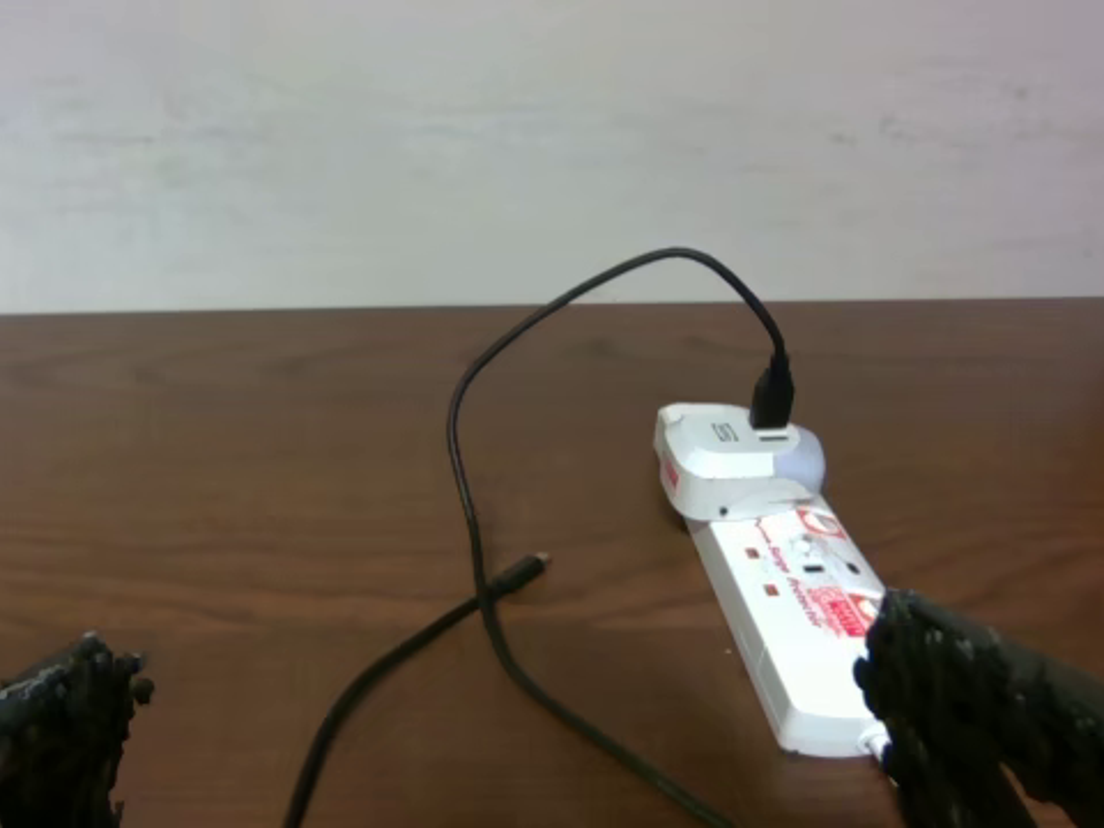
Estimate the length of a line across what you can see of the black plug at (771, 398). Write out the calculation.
Physical size ≈ 3.2 cm
Edge pixels: (771, 359), (771, 428)
Size in the image = 428 - 359 = 69 px
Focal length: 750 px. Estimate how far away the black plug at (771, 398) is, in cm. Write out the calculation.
Distance = focal length * physical size / size in the image = 750 * 3.2 / 69 = 34.8 cm
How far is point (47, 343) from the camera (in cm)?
56.3
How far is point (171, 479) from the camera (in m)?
0.414
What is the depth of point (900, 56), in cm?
51.4
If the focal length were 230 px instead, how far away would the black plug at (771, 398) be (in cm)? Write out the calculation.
Distance = focal length * physical size / size in the image = 230 * 3.2 / 69 = 10.7 cm
